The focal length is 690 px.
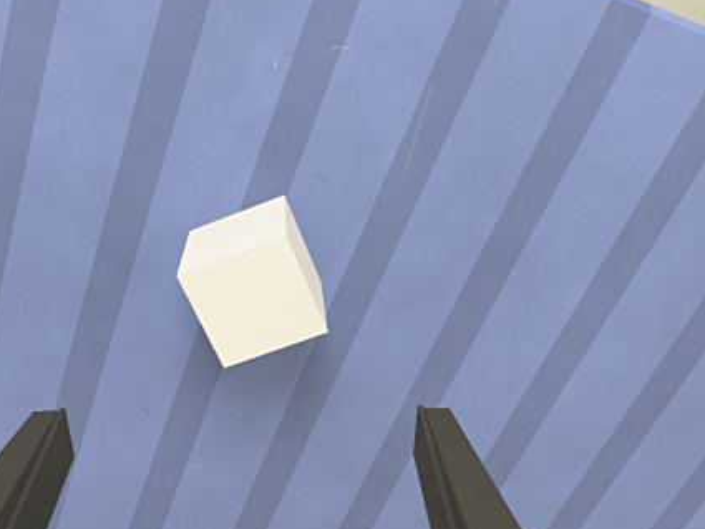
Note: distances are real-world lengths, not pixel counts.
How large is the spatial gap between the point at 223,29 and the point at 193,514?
15.0cm

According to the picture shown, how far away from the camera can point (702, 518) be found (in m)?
0.238

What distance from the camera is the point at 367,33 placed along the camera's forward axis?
0.161m

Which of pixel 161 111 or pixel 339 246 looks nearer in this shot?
pixel 161 111

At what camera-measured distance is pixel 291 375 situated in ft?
0.653

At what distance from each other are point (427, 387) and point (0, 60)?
0.469 feet

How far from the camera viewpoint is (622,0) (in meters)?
0.165

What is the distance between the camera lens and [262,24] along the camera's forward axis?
157mm

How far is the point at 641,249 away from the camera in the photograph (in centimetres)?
19.3

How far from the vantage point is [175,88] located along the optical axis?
16.1 cm

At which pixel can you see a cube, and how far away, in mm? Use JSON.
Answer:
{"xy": [252, 282], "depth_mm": 156}

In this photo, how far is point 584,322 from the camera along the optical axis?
20.1 cm

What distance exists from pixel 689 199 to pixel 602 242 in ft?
0.077

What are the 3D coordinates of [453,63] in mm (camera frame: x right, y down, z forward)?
(24, -48, 166)

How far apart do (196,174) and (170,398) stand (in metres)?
0.069

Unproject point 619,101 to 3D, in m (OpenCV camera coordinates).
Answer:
(0.064, -0.040, 0.175)
